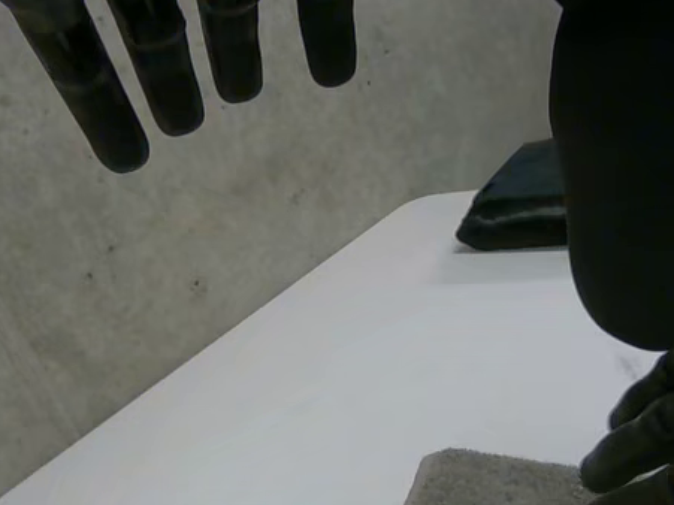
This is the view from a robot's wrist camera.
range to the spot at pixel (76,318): 64.5 centimetres
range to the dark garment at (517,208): 62.4 centimetres
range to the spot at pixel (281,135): 84.3 centimetres
